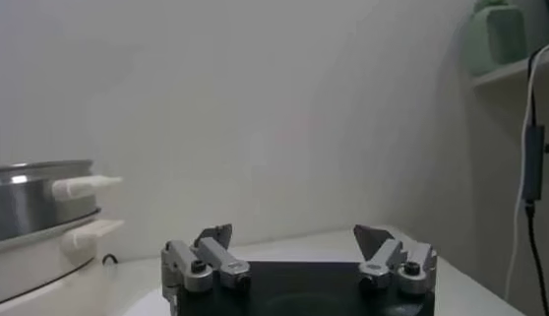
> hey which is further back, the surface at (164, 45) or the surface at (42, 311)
the surface at (164, 45)
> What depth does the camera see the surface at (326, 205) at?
27.6 inches
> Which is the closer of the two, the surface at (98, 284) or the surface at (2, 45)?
the surface at (98, 284)
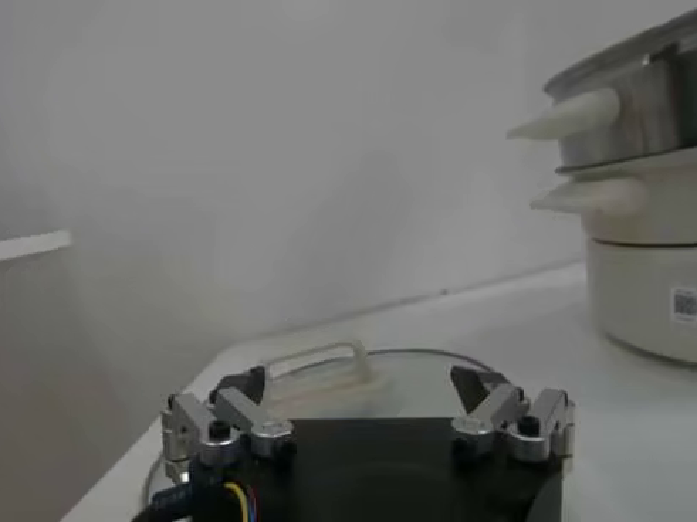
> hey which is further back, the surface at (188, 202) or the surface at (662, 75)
the surface at (188, 202)
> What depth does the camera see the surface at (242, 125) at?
26.6 inches
